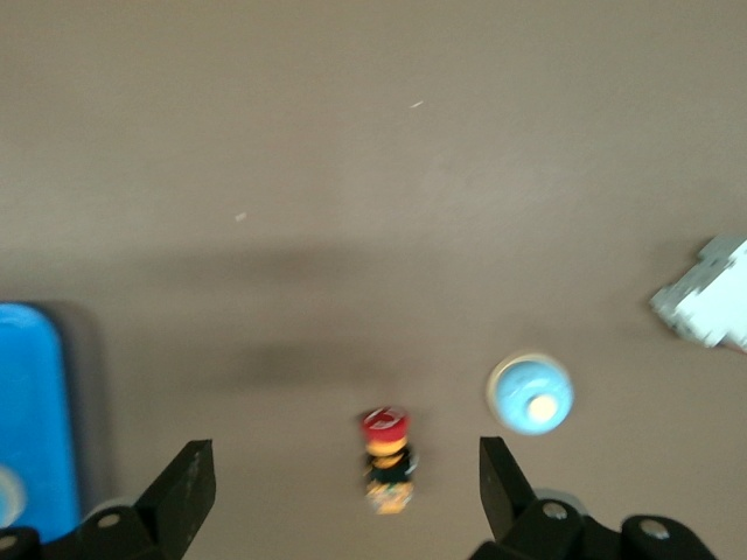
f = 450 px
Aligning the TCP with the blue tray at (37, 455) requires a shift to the left.
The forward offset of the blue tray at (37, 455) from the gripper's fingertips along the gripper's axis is 0.225 m.
